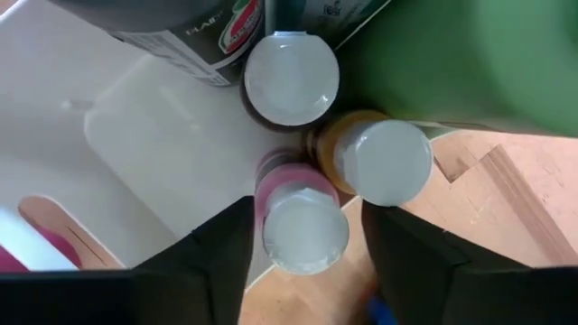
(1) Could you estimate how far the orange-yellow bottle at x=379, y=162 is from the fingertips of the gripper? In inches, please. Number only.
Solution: 1.3
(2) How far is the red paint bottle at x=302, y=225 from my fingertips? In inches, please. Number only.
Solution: 1.0
